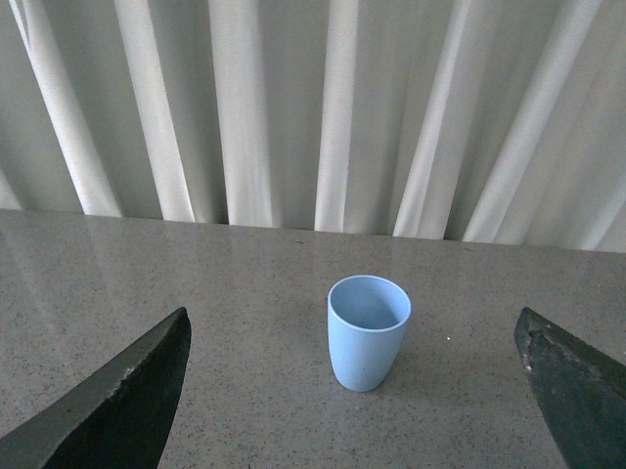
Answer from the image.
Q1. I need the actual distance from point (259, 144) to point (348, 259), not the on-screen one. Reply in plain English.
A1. I get 22.1 centimetres.

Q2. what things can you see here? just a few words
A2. light blue cup, grey tabletop, pale curtain, dark gripper fingers

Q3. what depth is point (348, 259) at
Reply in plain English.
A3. 60.6 centimetres, roughly.

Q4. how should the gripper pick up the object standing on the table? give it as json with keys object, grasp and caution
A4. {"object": "cup", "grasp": "close the fingers on opposite sides of its body", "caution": "squeeze gently and keep it upright"}

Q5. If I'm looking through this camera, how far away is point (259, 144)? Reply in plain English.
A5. Depth: 58.5 centimetres.

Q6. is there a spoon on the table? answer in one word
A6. no

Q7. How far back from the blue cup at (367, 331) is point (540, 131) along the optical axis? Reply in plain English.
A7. Point (540, 131) sits 19.4 centimetres further back.

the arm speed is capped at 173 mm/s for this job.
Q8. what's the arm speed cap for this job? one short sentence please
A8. the arm speed is capped at 173 mm/s.

